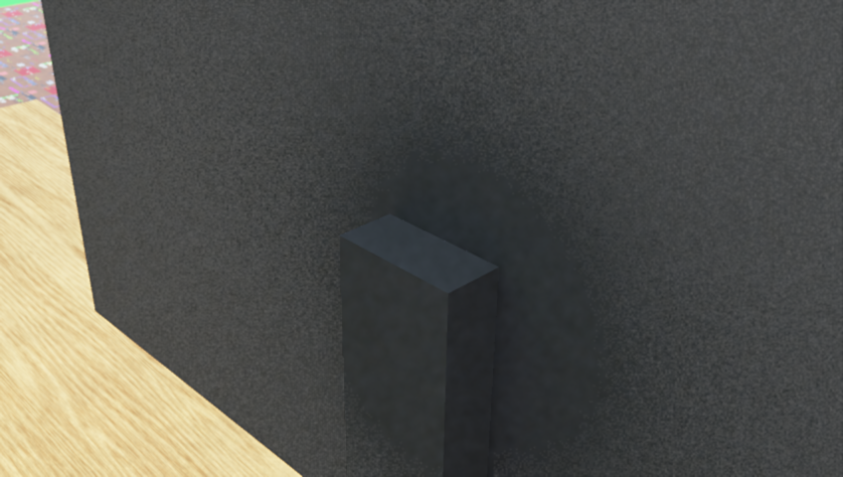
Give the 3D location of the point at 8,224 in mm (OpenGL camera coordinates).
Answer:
(-402, 14, -958)

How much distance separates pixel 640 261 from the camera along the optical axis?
0.293 m

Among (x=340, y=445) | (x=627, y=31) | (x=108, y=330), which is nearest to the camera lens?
(x=627, y=31)

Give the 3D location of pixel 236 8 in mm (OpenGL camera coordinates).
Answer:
(-76, 94, -403)

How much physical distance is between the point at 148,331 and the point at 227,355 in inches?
3.46

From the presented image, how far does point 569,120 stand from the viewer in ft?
0.968

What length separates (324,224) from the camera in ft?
1.339

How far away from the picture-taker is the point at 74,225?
37.70 inches

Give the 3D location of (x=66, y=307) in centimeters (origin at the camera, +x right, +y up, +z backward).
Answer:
(-29.9, -5.8, -82.7)

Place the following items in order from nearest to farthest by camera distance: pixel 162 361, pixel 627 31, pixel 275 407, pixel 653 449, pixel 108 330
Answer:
pixel 627 31 → pixel 653 449 → pixel 275 407 → pixel 162 361 → pixel 108 330

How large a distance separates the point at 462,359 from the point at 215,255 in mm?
190

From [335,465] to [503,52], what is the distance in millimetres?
243

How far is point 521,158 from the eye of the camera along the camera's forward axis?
1.032ft

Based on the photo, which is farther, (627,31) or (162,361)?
(162,361)

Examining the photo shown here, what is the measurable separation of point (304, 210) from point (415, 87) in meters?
0.098

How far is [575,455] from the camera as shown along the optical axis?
0.343m

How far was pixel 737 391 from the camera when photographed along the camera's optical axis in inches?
11.15

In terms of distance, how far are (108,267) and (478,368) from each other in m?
0.319

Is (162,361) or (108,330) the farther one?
(108,330)

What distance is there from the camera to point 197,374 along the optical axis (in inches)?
21.63

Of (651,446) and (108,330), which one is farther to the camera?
(108,330)

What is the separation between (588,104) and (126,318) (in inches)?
15.50

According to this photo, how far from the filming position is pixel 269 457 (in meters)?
0.666
